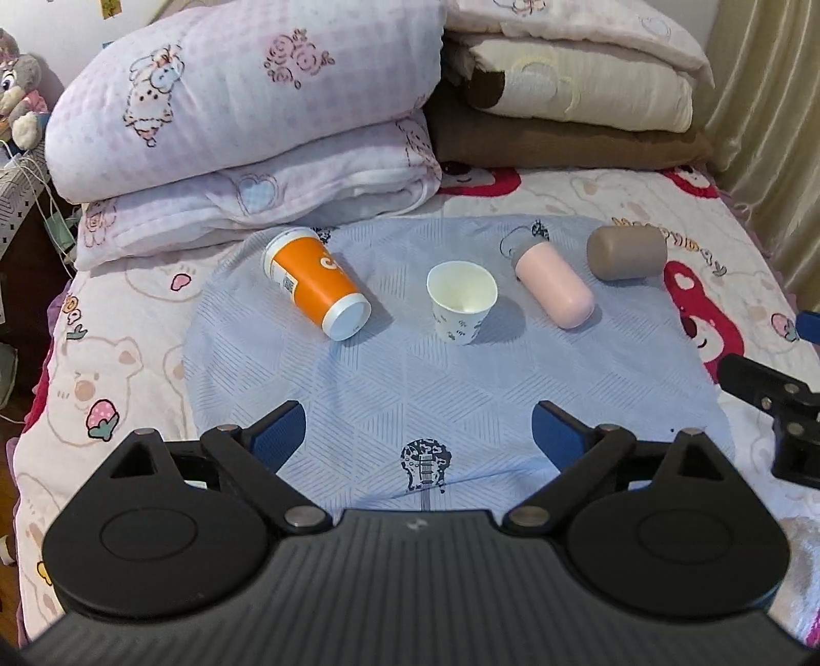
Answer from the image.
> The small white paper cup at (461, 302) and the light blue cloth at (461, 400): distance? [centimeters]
10.7 centimeters
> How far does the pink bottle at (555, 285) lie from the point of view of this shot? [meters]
0.432 meters
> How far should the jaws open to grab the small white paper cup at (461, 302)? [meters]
0.071 meters
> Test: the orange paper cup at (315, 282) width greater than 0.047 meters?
Yep
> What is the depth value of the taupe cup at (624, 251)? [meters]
0.449 meters
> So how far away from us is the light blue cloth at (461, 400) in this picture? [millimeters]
404 millimeters
